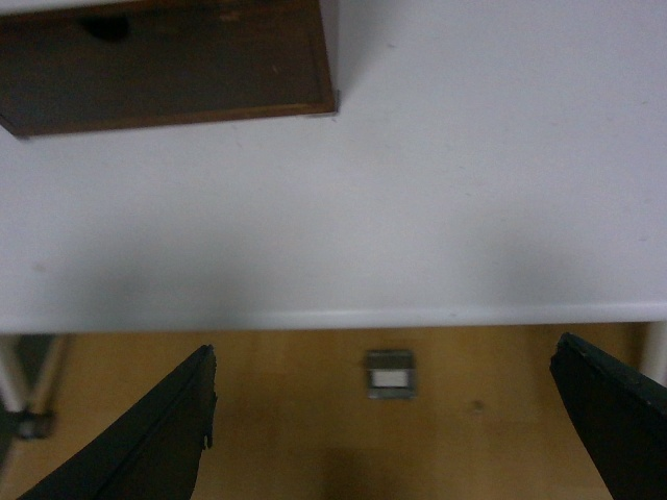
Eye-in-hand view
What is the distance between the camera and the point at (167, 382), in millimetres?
83 mm

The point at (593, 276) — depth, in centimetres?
30.5 cm

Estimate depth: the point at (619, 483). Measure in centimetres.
8.0 cm

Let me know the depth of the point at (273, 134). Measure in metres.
0.408 m

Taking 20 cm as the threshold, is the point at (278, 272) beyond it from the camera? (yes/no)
yes

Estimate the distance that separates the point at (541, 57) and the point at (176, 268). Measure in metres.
0.411 m

